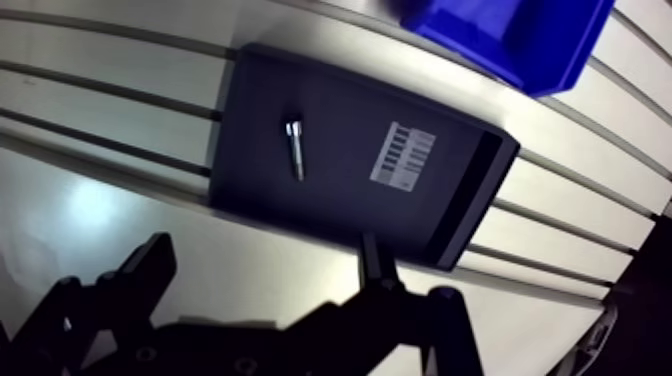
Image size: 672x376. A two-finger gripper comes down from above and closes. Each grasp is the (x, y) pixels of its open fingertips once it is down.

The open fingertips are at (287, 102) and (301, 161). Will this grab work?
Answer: No

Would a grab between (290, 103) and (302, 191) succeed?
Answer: Yes

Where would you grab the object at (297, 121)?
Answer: [[275, 149], [319, 148]]

